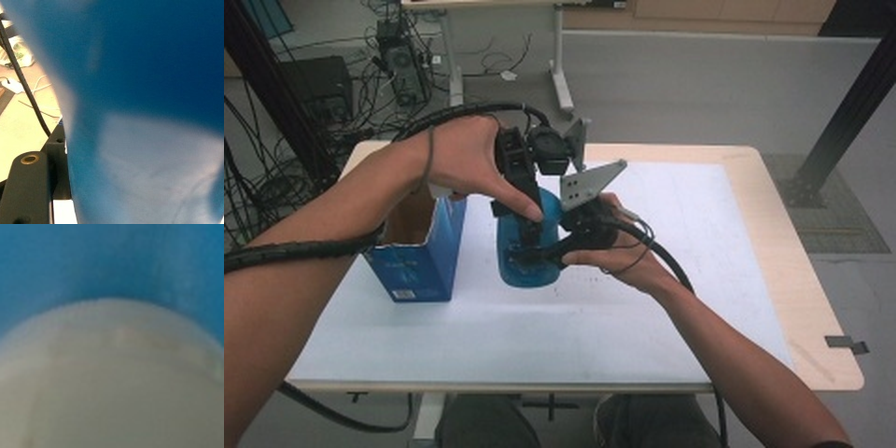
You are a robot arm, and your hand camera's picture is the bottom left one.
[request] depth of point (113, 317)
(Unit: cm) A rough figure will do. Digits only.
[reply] 7
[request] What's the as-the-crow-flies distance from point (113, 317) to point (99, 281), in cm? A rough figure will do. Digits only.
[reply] 1
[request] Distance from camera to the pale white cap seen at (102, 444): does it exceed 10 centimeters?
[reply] no
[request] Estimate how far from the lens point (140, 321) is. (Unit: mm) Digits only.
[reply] 65
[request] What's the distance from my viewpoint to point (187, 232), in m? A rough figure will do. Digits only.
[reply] 0.07
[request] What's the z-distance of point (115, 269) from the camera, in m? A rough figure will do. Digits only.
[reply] 0.07
